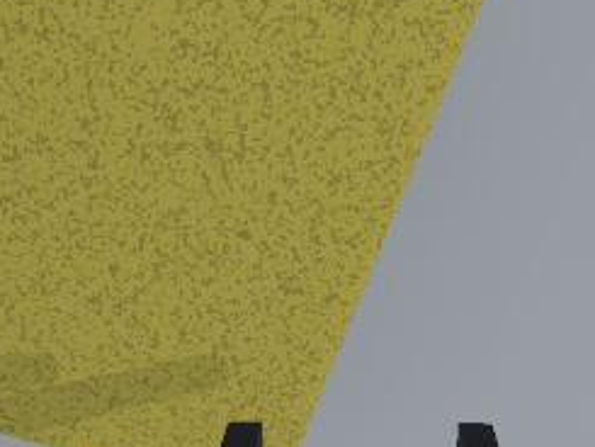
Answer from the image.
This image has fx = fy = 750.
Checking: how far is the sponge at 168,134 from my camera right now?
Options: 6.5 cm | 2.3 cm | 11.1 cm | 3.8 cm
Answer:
11.1 cm
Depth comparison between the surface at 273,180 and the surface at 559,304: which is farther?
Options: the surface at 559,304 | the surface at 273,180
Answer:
the surface at 559,304
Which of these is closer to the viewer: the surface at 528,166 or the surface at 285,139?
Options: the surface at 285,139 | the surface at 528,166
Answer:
the surface at 285,139
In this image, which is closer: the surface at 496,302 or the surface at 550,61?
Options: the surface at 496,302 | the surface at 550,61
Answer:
the surface at 550,61
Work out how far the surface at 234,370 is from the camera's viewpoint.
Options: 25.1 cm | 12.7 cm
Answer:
12.7 cm
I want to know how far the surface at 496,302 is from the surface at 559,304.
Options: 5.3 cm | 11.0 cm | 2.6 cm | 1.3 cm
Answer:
1.3 cm
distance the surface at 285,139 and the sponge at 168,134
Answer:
1.7 cm
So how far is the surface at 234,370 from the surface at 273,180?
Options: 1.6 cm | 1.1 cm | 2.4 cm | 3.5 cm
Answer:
3.5 cm
